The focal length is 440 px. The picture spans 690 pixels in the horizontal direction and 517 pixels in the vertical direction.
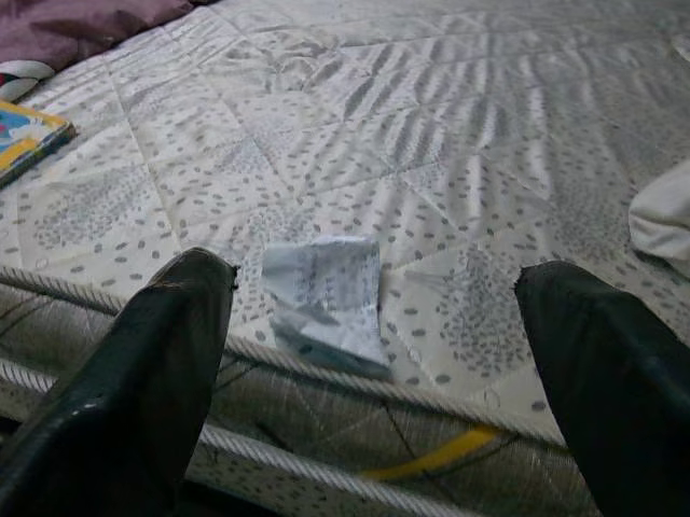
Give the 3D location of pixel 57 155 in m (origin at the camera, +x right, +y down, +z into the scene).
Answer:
(-0.258, -0.090, 0.395)

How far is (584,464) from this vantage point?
0.076m

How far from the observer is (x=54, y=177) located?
0.373 m

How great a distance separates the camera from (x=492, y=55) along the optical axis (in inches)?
24.90

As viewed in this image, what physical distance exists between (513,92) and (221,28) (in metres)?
0.426

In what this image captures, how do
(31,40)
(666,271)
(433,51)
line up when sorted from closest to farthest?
(666,271)
(31,40)
(433,51)

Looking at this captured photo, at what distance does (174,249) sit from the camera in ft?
1.042

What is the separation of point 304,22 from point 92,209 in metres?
0.494

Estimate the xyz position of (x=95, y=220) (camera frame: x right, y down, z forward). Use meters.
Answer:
(-0.190, -0.027, 0.335)

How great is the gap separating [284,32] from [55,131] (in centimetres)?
36.9

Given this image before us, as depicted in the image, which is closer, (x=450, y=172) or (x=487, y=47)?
(x=450, y=172)

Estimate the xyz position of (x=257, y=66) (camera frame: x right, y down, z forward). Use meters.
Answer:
(-0.111, -0.241, 0.558)

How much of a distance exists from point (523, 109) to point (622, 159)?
0.125 metres

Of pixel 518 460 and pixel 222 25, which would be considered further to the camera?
pixel 222 25

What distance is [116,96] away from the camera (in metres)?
0.481

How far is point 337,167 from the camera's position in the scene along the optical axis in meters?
0.402

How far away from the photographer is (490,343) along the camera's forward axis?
27.3 cm

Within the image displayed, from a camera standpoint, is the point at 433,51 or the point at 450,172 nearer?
the point at 450,172

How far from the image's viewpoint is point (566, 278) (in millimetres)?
86

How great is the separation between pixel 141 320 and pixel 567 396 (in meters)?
0.075

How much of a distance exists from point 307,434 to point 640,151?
0.449 meters

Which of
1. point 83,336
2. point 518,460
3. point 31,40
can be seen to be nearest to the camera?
point 518,460

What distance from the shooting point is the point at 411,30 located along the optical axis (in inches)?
27.00
